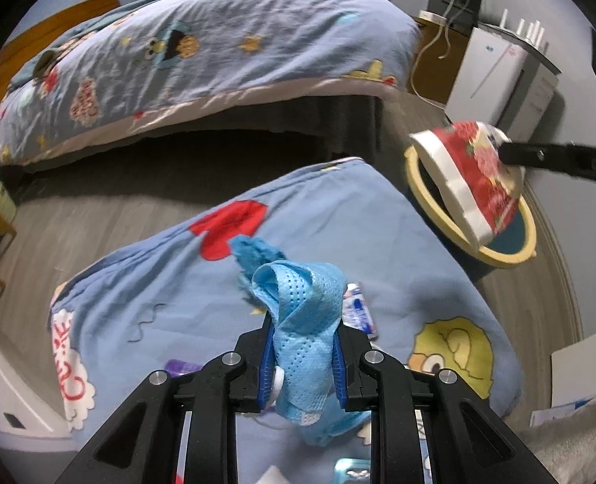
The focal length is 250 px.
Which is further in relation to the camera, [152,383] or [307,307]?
[307,307]

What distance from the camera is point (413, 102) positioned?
1.062 meters

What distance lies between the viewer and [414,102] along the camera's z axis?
1.057m

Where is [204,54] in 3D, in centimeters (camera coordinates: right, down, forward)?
(-19.1, -38.3, 36.3)

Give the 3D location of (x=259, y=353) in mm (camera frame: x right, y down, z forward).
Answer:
(-14, 39, 79)

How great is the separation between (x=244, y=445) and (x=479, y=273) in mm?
344

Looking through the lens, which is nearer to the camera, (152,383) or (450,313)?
(152,383)

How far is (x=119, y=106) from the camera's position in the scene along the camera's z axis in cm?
42.8

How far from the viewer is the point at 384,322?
22.3 centimetres

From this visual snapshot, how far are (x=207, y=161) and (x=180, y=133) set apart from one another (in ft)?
0.795

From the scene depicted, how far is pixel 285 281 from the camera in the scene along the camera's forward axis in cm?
9.1

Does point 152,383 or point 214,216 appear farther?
point 214,216

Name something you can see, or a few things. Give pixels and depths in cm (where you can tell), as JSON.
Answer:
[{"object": "small quilt-covered table", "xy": [146, 275], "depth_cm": 22.7}, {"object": "trash bin", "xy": [504, 261], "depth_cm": 22.8}, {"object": "small white-and-blue packet", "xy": [359, 315], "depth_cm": 21.9}, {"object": "light blue face mask", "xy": [301, 323], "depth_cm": 9.0}, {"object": "blister pack", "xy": [351, 482]}, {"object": "bowl", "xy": [476, 179], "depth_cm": 13.8}]

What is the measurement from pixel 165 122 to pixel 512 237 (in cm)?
74.8

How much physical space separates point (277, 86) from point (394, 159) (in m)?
0.521

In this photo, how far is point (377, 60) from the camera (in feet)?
0.913

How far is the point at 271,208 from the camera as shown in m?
0.284

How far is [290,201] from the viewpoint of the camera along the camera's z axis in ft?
0.961
